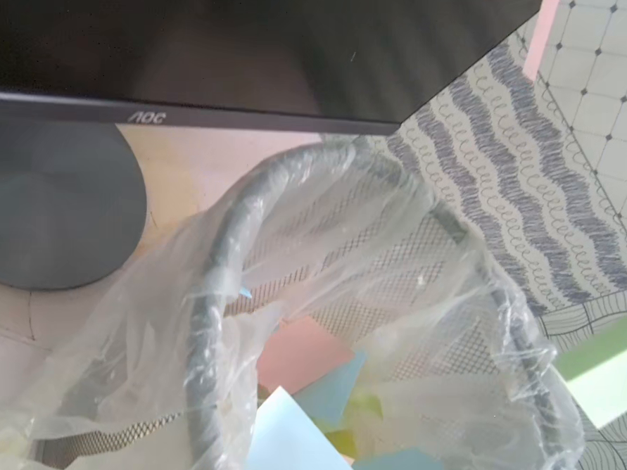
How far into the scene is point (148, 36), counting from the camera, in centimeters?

Around 21.8 cm.

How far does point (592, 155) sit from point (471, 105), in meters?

I'd say 0.155 m.

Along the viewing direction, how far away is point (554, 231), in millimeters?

Approximately 686 mm.

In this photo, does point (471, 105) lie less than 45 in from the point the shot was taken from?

yes

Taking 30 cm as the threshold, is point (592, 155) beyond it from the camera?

yes

